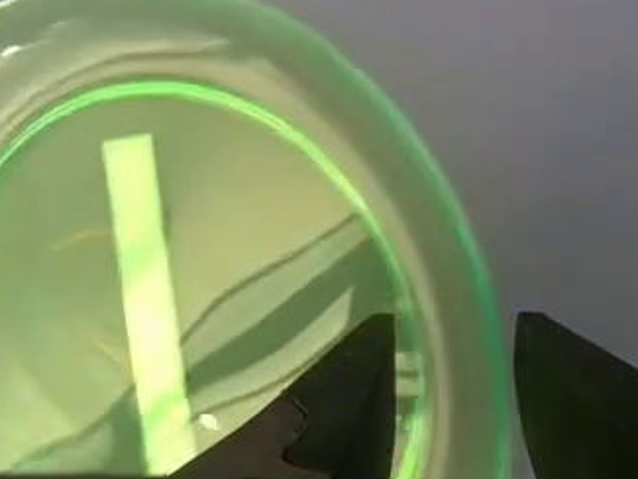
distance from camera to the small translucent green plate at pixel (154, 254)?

around 13.2 cm

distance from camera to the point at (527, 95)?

around 10.2 cm

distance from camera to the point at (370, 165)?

around 11.4 cm

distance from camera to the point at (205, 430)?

around 12.9 cm

